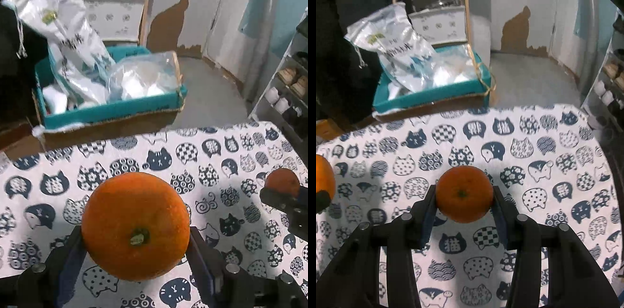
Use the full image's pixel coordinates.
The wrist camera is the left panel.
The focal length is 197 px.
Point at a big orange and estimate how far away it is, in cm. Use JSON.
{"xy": [136, 225], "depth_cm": 8.7}
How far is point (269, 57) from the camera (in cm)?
94.5
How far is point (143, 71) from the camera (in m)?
0.422
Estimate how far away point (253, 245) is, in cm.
25.1
